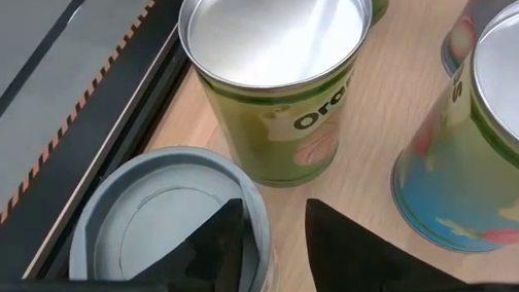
A cursor meant for the green can located at (276, 68) was placed on the short can located at (173, 221) by mistake. Which direction, as seen in this photo, corrects it: left or right?
Right.
If this camera image were flipped horizontally once, which side of the green can located at (276, 68) would the short can located at (173, 221) be on: right or left?
Right.
